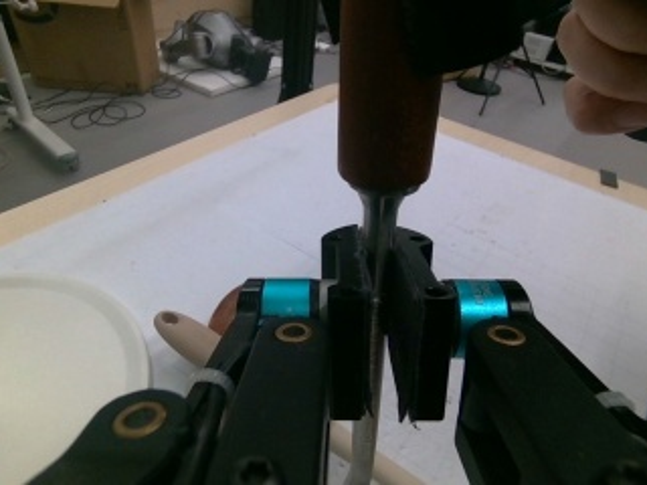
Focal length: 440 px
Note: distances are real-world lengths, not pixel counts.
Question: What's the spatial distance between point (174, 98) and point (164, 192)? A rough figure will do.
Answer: 1984 millimetres

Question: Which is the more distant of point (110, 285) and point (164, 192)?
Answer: point (164, 192)

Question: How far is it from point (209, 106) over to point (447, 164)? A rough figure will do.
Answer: 1877 millimetres

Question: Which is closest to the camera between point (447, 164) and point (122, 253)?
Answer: point (122, 253)

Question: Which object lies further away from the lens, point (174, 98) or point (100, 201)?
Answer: point (174, 98)

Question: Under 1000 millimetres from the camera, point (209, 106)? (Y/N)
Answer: N

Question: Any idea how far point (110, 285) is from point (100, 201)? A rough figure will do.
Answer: 119 millimetres

